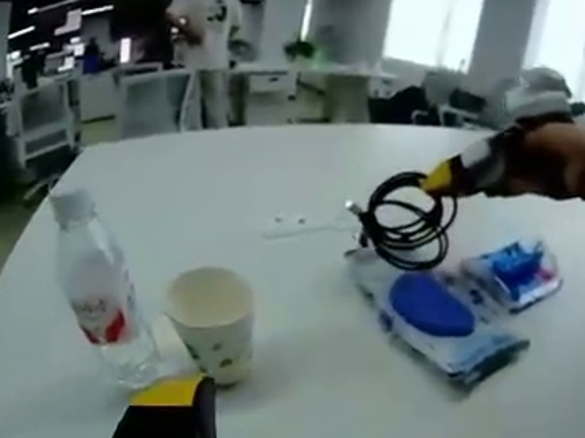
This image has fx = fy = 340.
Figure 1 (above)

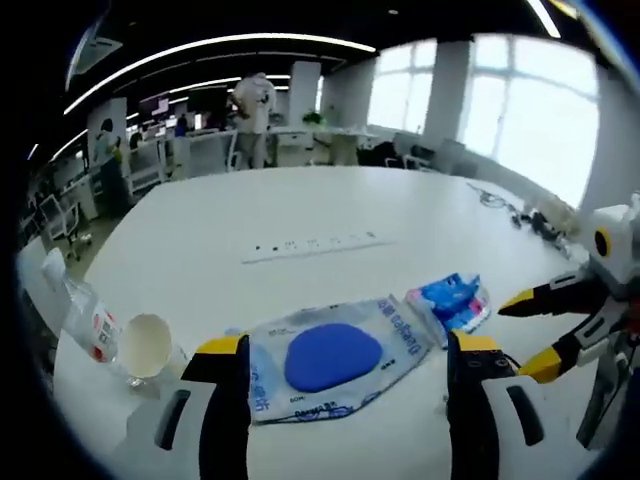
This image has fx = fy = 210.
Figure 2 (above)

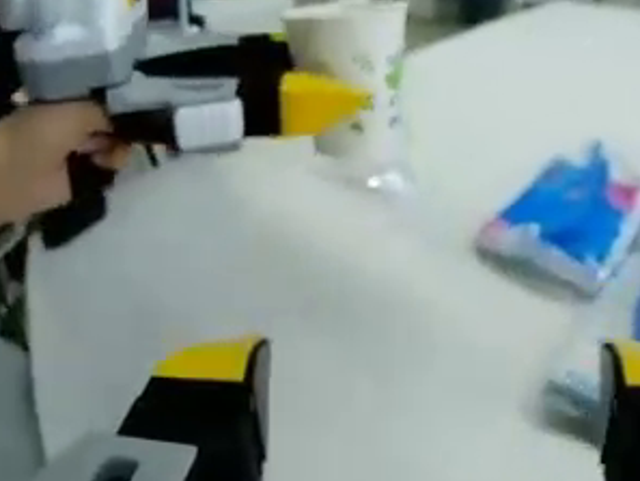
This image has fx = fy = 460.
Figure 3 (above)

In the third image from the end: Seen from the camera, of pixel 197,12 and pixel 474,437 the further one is pixel 197,12.
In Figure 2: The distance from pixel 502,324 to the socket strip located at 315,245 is 366 millimetres.
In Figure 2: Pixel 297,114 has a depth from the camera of 4637 millimetres.
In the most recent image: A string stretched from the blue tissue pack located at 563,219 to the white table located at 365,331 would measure 160 millimetres.
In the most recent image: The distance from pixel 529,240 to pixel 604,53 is 500 millimetres.
